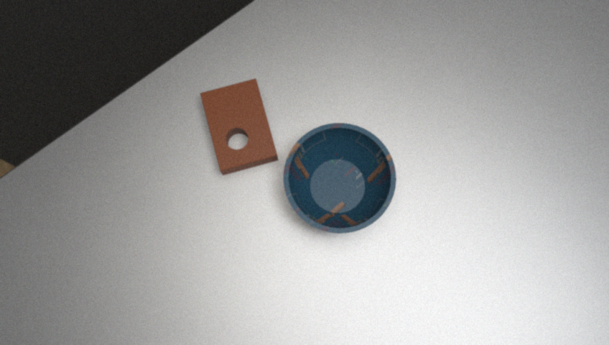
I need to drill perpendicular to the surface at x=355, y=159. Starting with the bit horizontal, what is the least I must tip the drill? 38°
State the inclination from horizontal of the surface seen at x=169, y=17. 90°
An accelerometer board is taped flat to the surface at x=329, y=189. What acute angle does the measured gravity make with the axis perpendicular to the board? 0°
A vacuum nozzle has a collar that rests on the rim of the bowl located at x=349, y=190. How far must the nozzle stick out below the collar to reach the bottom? 3.4 cm
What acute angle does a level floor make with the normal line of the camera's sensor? 78°
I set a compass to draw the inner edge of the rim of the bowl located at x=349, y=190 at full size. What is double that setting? 7.7 cm
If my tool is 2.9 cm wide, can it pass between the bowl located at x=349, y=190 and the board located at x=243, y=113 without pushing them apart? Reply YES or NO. NO
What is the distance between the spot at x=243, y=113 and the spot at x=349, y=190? 10.5 cm
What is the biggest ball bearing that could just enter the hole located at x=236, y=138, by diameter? 1.8 cm
